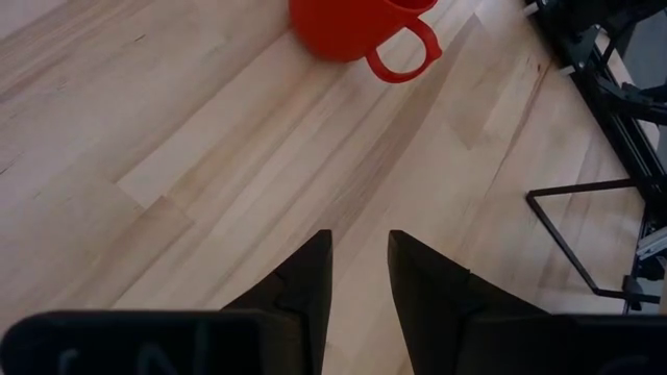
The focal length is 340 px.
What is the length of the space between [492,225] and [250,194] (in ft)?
0.903

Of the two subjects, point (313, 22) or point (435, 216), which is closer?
point (313, 22)

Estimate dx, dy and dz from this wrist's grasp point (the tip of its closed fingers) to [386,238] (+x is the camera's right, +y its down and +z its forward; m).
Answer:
(0.034, 0.022, 0.189)

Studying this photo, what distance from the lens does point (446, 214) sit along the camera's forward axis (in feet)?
1.121

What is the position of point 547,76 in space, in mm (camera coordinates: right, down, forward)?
(306, -166, 483)

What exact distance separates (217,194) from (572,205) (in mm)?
484

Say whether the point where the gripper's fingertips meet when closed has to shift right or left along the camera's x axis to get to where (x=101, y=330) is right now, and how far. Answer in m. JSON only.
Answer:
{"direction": "left", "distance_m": 0.034}

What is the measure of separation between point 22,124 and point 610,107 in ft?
2.301

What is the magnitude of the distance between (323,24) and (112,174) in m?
0.174

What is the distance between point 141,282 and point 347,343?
15.6 cm

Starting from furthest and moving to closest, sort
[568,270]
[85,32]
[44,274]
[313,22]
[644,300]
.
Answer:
1. [644,300]
2. [568,270]
3. [313,22]
4. [85,32]
5. [44,274]

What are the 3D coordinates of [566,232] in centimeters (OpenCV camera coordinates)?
(31.6, 5.7, 45.7)

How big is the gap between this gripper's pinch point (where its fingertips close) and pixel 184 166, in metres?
0.160

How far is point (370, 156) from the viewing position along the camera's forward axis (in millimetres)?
300

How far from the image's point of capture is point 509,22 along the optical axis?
448 mm

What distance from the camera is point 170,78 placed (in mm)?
222

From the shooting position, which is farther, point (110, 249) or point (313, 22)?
point (313, 22)

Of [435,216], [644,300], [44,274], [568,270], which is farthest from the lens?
[644,300]

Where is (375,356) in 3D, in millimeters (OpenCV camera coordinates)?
(33, 137, 278)

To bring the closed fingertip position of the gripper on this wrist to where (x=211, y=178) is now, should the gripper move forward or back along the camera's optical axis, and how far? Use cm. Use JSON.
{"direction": "forward", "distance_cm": 11.8}

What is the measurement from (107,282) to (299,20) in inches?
8.79

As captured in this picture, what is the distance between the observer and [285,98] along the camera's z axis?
0.264 meters

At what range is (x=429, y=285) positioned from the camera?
0.073 m

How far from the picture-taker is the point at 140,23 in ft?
0.711

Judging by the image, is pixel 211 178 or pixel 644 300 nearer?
pixel 211 178

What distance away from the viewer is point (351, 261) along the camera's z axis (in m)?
0.277

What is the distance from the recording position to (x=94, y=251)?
0.190 m
